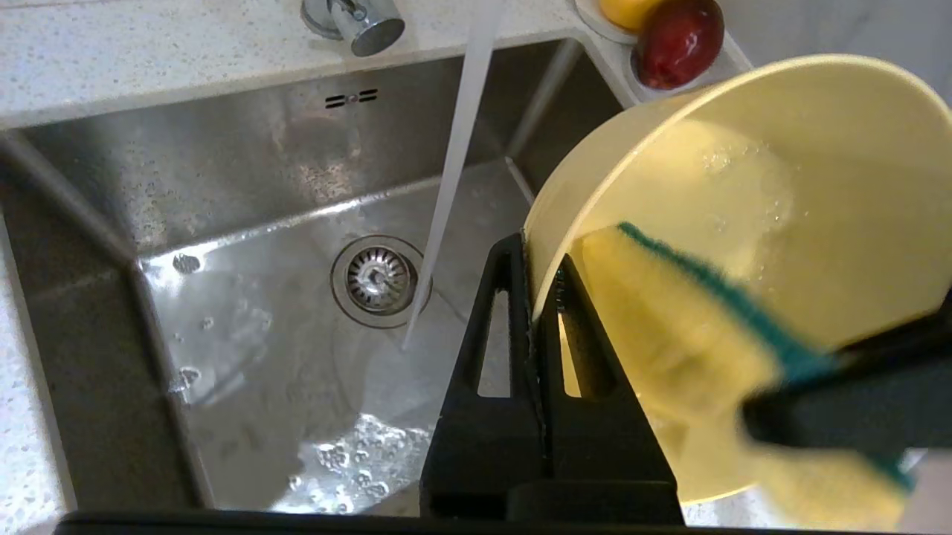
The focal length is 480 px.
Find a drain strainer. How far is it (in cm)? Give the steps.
Location: (375, 264)
Endpoints: (363, 324), (384, 236)
Size in the image = sqrt((384 - 363)^2 + (324 - 236)^2) = 90 px
True size ≈ 11.1 cm
Depth = focal length * true size / size in the image = 480 * 11.1 / 90 = 59.2 cm
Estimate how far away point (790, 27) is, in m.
0.475
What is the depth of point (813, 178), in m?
0.154
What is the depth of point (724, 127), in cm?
15.1
